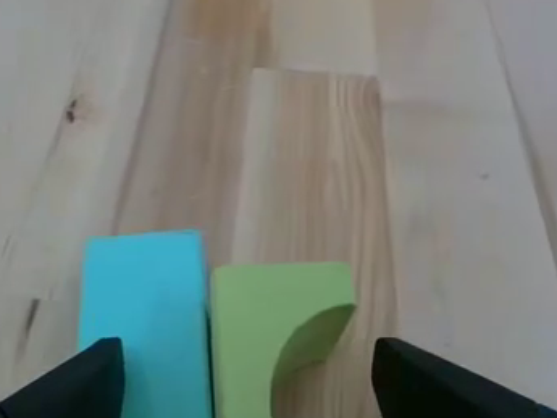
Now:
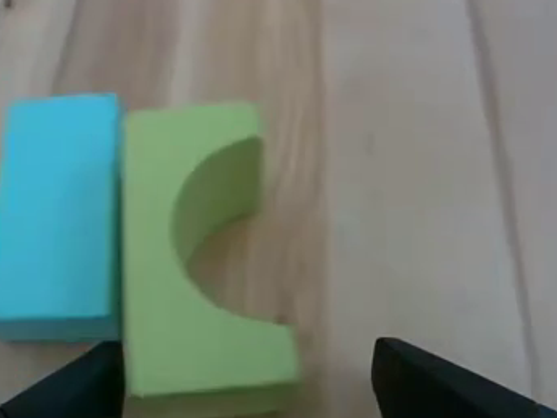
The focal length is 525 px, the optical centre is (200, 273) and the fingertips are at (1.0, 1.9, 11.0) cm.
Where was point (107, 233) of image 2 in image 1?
[203, 396]
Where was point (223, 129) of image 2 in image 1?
[320, 293]
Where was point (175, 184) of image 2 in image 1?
[274, 352]
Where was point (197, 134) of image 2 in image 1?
[294, 295]
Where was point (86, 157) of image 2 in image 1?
[172, 298]
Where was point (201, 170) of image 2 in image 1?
[297, 333]
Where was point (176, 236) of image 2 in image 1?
[269, 402]
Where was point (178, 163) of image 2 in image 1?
[276, 326]
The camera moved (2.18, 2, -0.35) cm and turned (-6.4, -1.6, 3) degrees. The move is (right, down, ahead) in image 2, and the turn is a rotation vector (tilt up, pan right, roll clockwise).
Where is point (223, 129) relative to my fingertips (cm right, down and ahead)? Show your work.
In image 1: (320, 293)
Lens distortion: small
Without the rotation = (320, 293) rotated by (6.4, 1.6, -3) degrees = (335, 227)
Disparity in x = 335 - 223 = 112 px
Pixels from centre = 335 - 200 = 135 px
Depth = (focal length * move right - pixels from centre * move ahead) / disparity = (525 * 2.18 - 135 * (-0.35)) / 112 = (1144.5 - (-47.25)) / 112 = 1191.75 / 112 = 10.6 cm
Right of the camera = (x - centre x) * depth / focal length = (223 - 200) * 10.6 / 525 = 0.5 cm
Down from the camera = (y - centre y) * depth / focal length = (129 - 273) * 10.6 / 525 = -2.9 cm
From the fingertips = (right, down, depth) - fingertips = (0.5, -2.9, 10.6) - (1.0, 1.9, 11.0) = (-0.5, -4.8, -0.4) cm
Between the fingers? no
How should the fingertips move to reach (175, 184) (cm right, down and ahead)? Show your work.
In image 1: (274, 352)
Lens distortion: small
Without the rotation = (274, 352) rotated by (6.4, 1.6, -3) degrees = (291, 289)
Disparity in x = 291 - 175 = 116 px
Pixels from centre = 291 - 200 = 91 px
Depth = (focal length * move right - pixels from centre * move ahead) / disparity = (525 * 2.18 - 91 * (-0.35)) / 116 = (1144.5 - (-31.85)) / 116 = 1176.35 / 116 = 10.1 cm
Right of the camera = (x - centre x) * depth / focal length = (175 - 200) * 10.1 / 525 = -0.5 cm
Down from the camera = (y - centre y) * depth / focal length = (184 - 273) * 10.1 / 525 = -1.7 cm
From the fingertips = (right, down, depth) - fingertips = (-0.5, -1.7, 10.1) - (1.0, 1.9, 11.0) = (-1.5, -3.6, -0.9) cm
Between the fingers? no
